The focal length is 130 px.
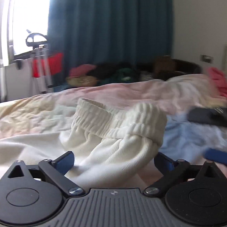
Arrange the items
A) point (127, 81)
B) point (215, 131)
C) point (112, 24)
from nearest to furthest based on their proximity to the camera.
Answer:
point (215, 131) → point (127, 81) → point (112, 24)

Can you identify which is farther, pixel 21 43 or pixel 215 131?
pixel 21 43

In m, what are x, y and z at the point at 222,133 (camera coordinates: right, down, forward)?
(0.369, 0.061, 0.322)

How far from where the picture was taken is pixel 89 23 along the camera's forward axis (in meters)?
1.268

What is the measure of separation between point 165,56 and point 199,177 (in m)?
1.746

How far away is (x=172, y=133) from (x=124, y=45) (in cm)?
151.2

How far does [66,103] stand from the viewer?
0.461 m

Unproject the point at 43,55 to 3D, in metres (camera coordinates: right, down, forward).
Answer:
(-0.636, -0.536, 0.991)

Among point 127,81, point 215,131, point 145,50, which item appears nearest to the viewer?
point 215,131

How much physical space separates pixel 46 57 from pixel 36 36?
9.25 inches

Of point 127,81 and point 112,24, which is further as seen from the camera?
point 112,24

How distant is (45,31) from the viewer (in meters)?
1.130

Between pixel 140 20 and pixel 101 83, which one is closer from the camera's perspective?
pixel 101 83

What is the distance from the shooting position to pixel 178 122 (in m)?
0.382

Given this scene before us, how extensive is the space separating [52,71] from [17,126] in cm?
89.5

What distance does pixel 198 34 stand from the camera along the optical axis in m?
1.227

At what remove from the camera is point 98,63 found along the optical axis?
4.979 ft

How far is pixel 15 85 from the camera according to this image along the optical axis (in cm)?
131.6

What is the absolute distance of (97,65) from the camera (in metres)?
1.347

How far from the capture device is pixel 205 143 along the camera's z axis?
0.938 ft

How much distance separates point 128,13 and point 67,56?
97.8cm

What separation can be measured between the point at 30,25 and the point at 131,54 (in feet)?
4.718

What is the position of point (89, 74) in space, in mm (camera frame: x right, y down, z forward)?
(-242, -402, 1276)
